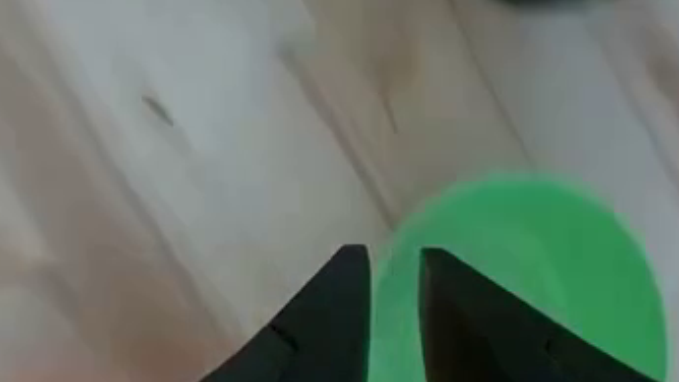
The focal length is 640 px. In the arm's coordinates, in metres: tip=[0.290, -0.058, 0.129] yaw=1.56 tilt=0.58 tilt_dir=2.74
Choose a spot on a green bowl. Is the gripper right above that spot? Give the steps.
Green bowl: at (579, 268)
Where the gripper would land: (272, 276)
Gap right in the image ≈ 0.118 m
Gap up in the image ≈ 0.003 m
Image right, in the arm's axes = (cos(yaw), sin(yaw)) = (cos(1.56), sin(1.56)) = (0.011, 1.000)
Image up, in the arm's axes = (-sin(yaw), cos(yaw)) = (-1.000, 0.011)
Move = gap right * image right + gap up * image up = 0.118 * (0.011, 1.000) + 0.003 * (-1.000, 0.011) = (-0.002, 0.118) m
Goal = tip + move = (0.290, -0.058) + (-0.002, 0.118) = (0.288, 0.060) m
Distance to move = sqrt((-0.002)^2 + 0.118^2) = 0.118 m
Lined up (within 0.02 m)? 0.118 >= 0.02, so no
